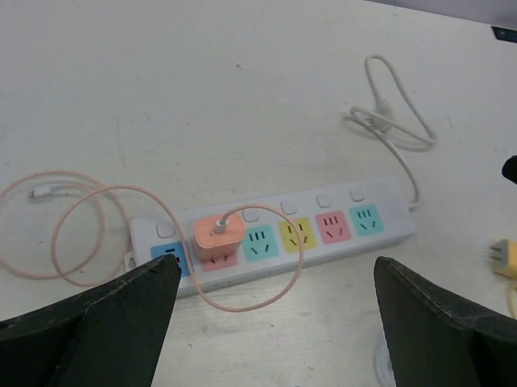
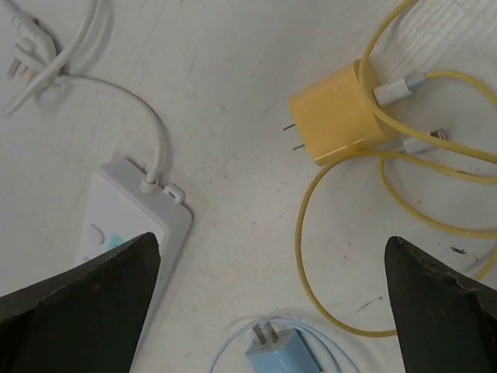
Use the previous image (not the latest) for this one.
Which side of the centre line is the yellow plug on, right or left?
right
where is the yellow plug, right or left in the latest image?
right
